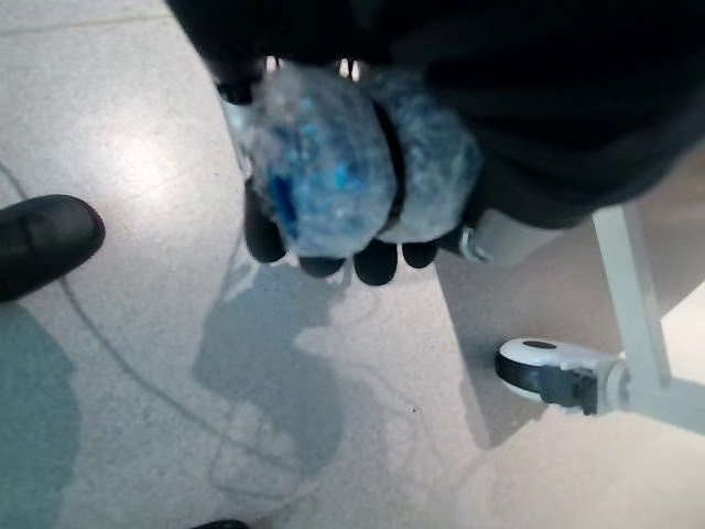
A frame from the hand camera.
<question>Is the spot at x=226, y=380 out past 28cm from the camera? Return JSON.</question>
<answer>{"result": true}</answer>
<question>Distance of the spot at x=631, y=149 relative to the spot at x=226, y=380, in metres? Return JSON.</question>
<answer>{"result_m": 0.392}</answer>
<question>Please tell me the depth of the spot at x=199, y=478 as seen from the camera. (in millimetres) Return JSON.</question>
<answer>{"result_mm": 367}</answer>
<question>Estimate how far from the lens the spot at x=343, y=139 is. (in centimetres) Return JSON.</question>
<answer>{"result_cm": 7.5}</answer>
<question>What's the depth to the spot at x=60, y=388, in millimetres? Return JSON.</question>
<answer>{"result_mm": 324}</answer>
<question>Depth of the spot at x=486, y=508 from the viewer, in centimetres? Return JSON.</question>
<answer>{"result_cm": 51.0}</answer>
